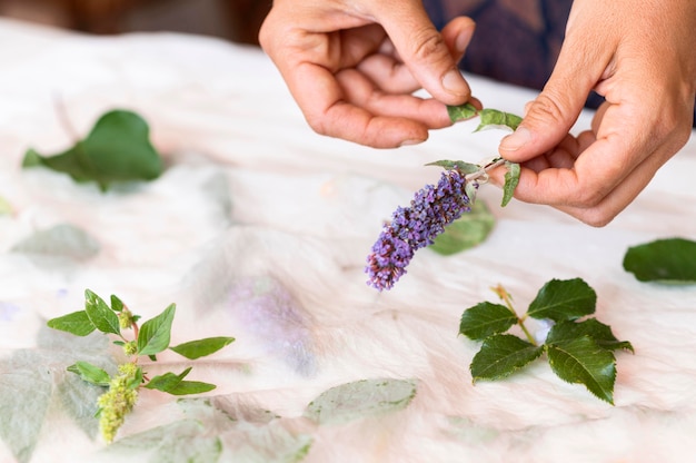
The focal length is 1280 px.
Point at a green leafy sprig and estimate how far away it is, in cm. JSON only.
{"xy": [132, 350], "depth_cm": 67.3}
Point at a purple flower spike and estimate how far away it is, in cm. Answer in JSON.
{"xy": [416, 228], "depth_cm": 67.1}
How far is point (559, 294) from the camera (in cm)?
71.2
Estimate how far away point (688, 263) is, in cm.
76.4
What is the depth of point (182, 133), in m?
1.004
